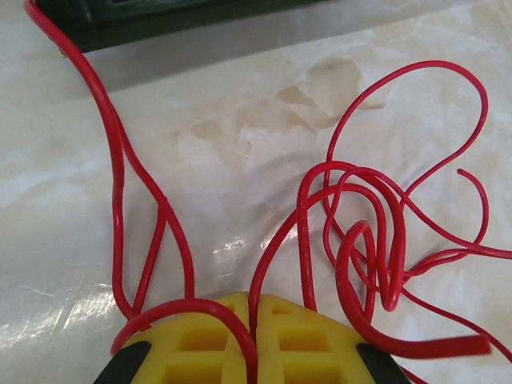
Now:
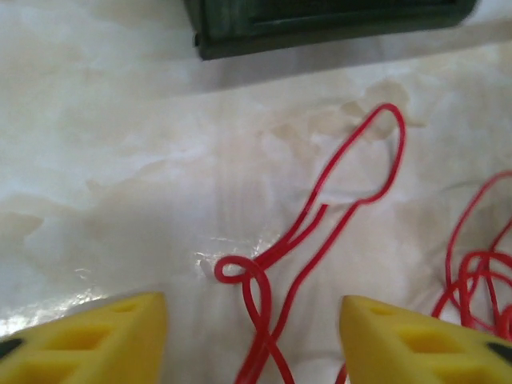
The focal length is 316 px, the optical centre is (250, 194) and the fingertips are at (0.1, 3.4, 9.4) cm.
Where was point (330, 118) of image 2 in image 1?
[264, 109]
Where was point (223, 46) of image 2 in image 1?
[87, 34]
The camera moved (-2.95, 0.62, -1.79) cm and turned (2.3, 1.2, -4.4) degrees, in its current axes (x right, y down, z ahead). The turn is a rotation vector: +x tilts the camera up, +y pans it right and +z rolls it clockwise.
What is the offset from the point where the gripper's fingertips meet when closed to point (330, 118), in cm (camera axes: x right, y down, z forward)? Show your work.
In image 1: (264, 109)
Lens distortion: small
With the camera's turn undone = (264, 109) rotated by (-2.3, -1.2, 4.4) degrees = (263, 124)
Disparity in x = 263 - 330 = -67 px
Pixels from centre = 263 - 250 = 13 px
Depth = (focal length * move right - pixels from centre * move ahead) / disparity = (316 * (-2.95) - 13 * (-1.79)) / (-67) = (-932.2 - (-23.27)) / (-67) = -908.93 / (-67) = 13.6 cm
Right of the camera = (x - centre x) * depth / focal length = (330 - 250) * 13.6 / 316 = 3.4 cm
Down from the camera = (y - centre y) * depth / focal length = (118 - 194) * 13.6 / 316 = -3.3 cm
Offset = (right, down, depth) - fingertips = (3.4, -3.3, 13.6) - (0.1, 3.4, 9.4) = (3.3, -6.7, 4.2) cm
Between the fingers? no
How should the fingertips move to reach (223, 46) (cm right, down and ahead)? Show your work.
In image 1: (87, 34)
Lens distortion: small
With the camera's turn undone = (87, 34) rotated by (-2.3, -1.2, 4.4) degrees = (94, 36)
Disparity in x = 94 - 223 = -129 px
Pixels from centre = 94 - 250 = -156 px
Depth = (focal length * move right - pixels from centre * move ahead) / disparity = (316 * (-2.95) - (-156) * (-1.79)) / (-129) = (-932.2 - 279.24) / (-129) = -1211.44 / (-129) = 9.4 cm
Right of the camera = (x - centre x) * depth / focal length = (223 - 250) * 9.4 / 316 = -0.8 cm
Down from the camera = (y - centre y) * depth / focal length = (46 - 194) * 9.4 / 316 = -4.4 cm
Offset = (right, down, depth) - fingertips = (-0.8, -4.4, 9.4) - (0.1, 3.4, 9.4) = (-0.9, -7.8, 0.0) cm
Between the fingers? no
